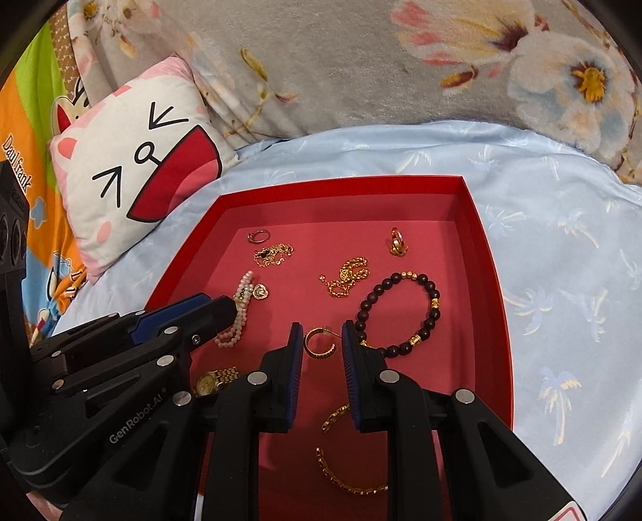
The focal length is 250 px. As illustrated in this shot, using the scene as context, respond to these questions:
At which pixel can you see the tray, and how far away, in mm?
(341, 184), 208 mm

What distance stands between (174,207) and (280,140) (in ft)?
0.714

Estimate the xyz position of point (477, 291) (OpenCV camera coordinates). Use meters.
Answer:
(0.101, 0.014, 0.139)

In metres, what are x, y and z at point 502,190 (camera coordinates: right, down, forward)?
(0.182, -0.080, 0.192)

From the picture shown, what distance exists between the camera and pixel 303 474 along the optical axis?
0.359 feet

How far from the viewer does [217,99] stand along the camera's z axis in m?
0.368

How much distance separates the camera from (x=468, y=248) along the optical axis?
0.164 metres

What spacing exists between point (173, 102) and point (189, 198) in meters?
0.186

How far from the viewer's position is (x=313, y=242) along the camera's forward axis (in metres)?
0.230

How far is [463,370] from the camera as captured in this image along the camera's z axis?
0.417 ft

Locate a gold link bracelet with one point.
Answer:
(337, 482)

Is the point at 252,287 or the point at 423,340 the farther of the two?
the point at 252,287

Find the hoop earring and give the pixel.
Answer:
(317, 343)

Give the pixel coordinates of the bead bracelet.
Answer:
(363, 309)

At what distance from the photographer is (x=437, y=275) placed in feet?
0.576

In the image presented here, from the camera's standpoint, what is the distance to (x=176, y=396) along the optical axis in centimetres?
6.3

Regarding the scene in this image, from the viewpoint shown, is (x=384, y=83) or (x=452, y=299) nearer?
(x=452, y=299)

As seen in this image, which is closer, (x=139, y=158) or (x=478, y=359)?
(x=478, y=359)

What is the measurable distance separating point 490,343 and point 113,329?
207 millimetres

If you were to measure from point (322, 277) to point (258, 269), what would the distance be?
6.5 centimetres

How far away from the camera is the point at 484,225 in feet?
0.621
